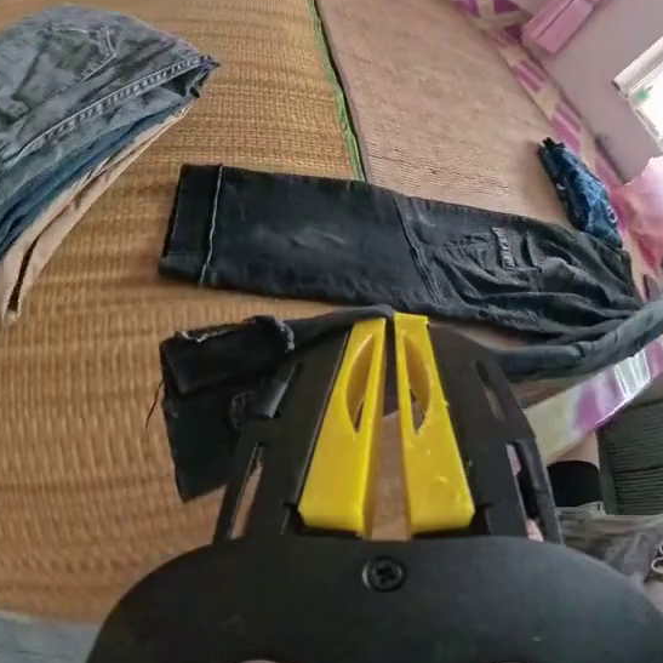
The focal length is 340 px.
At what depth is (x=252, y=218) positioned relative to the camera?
47.8cm

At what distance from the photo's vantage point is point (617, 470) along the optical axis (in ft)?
4.900

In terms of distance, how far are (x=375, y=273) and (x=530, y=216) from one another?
22.45 inches

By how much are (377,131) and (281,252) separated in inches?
16.20

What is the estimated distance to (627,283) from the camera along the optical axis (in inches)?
33.06

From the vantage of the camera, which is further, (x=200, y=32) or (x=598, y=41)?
(x=598, y=41)

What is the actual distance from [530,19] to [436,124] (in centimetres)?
204.5

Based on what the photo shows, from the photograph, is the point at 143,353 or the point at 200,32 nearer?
the point at 143,353

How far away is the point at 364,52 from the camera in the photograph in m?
0.799

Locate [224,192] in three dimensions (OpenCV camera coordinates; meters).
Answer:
(-0.160, -0.197, 0.466)

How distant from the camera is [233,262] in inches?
17.53

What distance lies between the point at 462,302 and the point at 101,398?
1.855ft

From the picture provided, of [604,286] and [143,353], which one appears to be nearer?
[143,353]

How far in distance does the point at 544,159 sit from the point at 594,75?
4.839 ft

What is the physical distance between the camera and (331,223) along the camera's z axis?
530mm

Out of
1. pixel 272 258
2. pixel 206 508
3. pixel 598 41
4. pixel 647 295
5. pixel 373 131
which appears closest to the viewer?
pixel 206 508

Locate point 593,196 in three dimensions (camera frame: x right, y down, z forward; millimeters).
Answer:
(872, -458, 875)

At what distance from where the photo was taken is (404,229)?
0.585m

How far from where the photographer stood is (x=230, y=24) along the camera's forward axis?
2.069ft

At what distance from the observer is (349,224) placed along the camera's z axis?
1.777 ft

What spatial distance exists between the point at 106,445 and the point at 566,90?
280.6cm

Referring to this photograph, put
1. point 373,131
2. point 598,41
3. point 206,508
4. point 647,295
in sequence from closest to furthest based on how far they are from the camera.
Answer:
1. point 206,508
2. point 373,131
3. point 647,295
4. point 598,41

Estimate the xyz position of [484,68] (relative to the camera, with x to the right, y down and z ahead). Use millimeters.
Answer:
(633, -1182, 1144)
